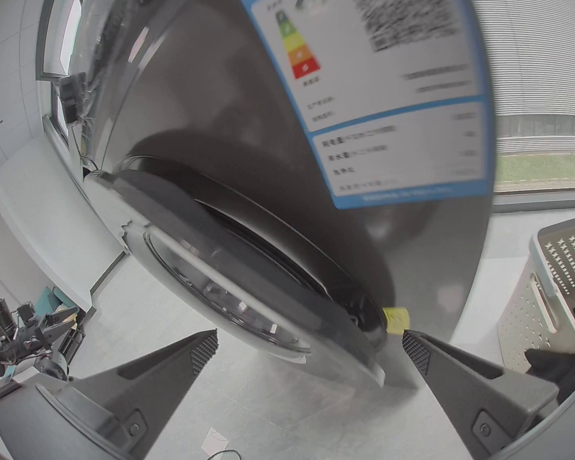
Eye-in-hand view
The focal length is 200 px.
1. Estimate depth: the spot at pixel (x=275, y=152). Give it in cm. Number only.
8.1
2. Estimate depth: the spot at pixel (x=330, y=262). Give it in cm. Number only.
11.6
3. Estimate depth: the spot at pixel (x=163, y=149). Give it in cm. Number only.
11.1
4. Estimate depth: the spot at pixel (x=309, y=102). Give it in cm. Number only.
6.1
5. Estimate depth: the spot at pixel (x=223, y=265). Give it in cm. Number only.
8.7
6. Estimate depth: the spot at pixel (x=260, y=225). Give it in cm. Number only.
11.6
